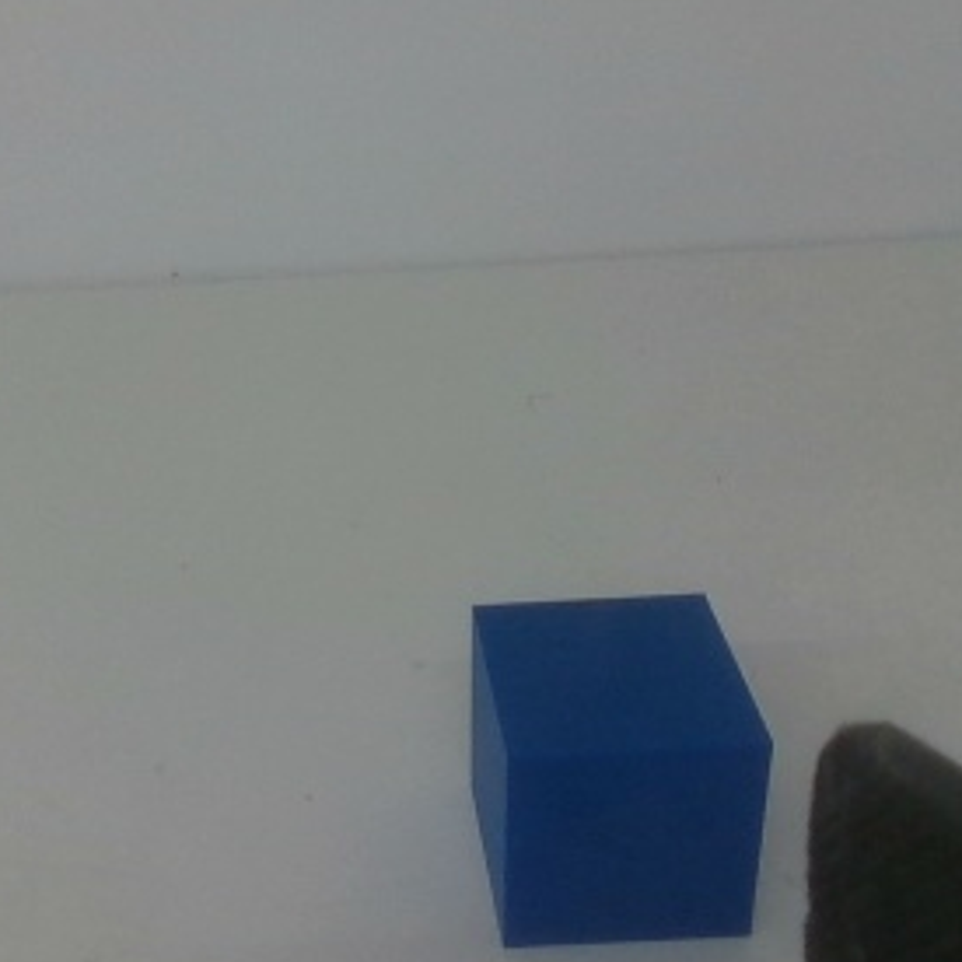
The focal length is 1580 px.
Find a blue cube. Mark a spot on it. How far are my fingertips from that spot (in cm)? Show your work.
Where the fingertips would meet: pixel (341, 865), depth ≈ 11.9 cm
Blue cube: pixel (620, 746), depth ≈ 29.3 cm
Forward = object depth - fingertip depth = 29.3 - 11.9 = 17.4 cm
Right of the fingertips ≈ 5.8 cm
Down from the fingertips ≈ 2.3 cm
Total distance = √(forward² + right² + down²) = √(17.4² + 5.8² + 2.3²) = 18.5 cm
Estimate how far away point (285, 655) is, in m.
0.414
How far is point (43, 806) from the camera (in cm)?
36.8
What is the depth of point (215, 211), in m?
0.616
